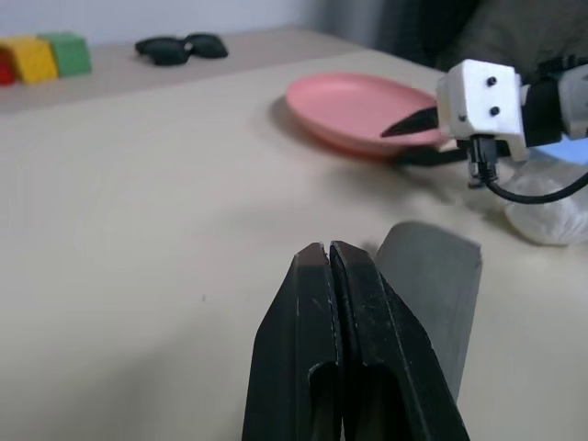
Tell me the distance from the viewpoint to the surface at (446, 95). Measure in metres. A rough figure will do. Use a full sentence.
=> The camera sees the surface at (446, 95) at a depth of 0.24 m.
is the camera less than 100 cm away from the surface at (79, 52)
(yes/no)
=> yes
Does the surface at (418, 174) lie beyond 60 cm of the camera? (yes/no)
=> no
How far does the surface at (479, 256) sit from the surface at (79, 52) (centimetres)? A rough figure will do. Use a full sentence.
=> The segment joining the surface at (79, 52) and the surface at (479, 256) has a length of 50 cm.
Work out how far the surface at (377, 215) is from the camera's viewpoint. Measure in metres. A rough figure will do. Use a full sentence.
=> Relative to the camera, the surface at (377, 215) sits at a depth of 0.28 m.
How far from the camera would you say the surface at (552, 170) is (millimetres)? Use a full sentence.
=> In camera coordinates, the surface at (552, 170) has a depth of 271 mm.
